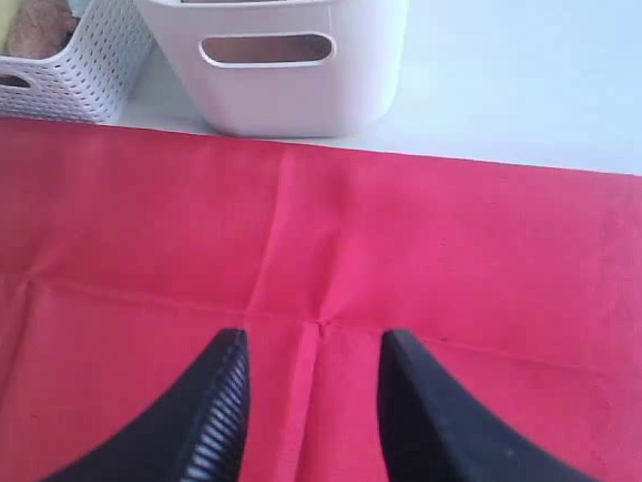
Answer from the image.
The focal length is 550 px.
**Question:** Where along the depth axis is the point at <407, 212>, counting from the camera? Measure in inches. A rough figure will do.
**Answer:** The camera is 15 inches from the point at <407, 212>.

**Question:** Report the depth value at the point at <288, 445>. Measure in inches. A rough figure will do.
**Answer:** Close to 13 inches.

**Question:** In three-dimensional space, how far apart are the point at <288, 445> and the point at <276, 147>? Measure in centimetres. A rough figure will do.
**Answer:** About 21 centimetres, straight-line.

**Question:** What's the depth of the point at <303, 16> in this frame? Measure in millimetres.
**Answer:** Somewhere near 287 millimetres.

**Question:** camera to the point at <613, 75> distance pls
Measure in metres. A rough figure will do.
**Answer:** I'd say 0.41 metres.

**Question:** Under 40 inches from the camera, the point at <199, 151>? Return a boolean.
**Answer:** true

